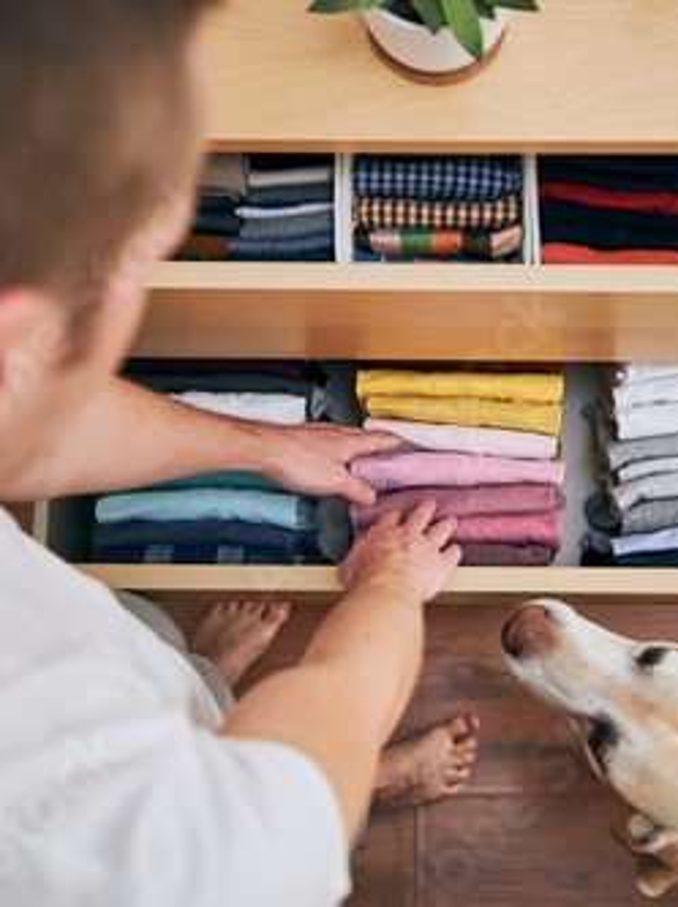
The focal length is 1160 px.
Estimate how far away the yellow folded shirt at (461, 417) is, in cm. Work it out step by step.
Edges: (363, 409), (562, 420)
True size ≈ 28.2 cm
Size in pixels = √((562 - 363)² + (420 - 409)²) = 199 px
Distance = focal length · true size / size in pixels = 1160 · 28.2 / 199 = 164.4 cm
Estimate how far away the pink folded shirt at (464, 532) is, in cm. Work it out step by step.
Edges: (353, 530), (562, 530)
True size ≈ 29.2 cm
Size in pixels = 562 - 353 = 209 px
Distance = focal length · true size / size in pixels = 1160 · 29.2 / 209 = 162.1 cm
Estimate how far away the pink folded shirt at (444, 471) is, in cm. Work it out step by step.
Edges: (350, 472), (564, 465)
True size ≈ 29.9 cm
Size in pixels = √((564 - 350)² + (472 - 465)²) = 214 px
Distance = focal length · true size / size in pixels = 1160 · 29.9 / 214 = 162.1 cm
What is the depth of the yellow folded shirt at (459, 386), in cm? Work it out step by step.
Edges: (356, 382), (563, 388)
True size ≈ 29.4 cm
Size in pixels = √((563 - 356)² + (388 - 382)²) = 207 px
Distance = focal length · true size / size in pixels = 1160 · 29.4 / 207 = 164.8 cm
